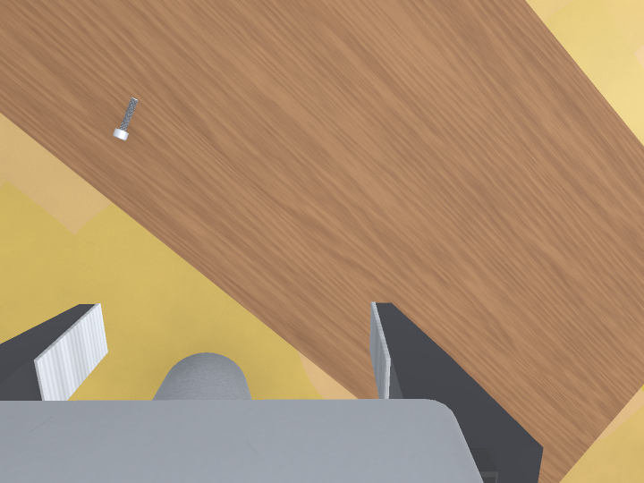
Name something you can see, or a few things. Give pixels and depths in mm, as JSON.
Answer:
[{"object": "bolt", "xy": [125, 121], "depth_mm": 224}]

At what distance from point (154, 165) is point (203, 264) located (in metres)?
0.056

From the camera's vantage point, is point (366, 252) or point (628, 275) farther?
point (628, 275)

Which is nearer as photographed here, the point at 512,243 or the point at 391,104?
the point at 391,104

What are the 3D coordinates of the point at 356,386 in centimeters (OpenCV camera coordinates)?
(2.0, 8.5, 27.1)

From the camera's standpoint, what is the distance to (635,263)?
11.64 inches

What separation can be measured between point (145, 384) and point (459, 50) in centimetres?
24.8

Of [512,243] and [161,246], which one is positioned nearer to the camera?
[161,246]

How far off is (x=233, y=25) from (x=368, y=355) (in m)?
0.192

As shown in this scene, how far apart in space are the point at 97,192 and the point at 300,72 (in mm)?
118

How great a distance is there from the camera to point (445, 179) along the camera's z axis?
0.264 metres

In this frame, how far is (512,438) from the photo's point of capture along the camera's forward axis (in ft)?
0.260

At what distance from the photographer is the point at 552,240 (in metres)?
0.282

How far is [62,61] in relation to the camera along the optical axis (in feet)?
0.719

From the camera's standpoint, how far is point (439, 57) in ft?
0.830

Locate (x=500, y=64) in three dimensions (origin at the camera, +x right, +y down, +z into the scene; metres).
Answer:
(0.100, -0.099, 0.260)

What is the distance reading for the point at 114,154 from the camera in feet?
0.751

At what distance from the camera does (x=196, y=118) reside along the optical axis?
23.4cm
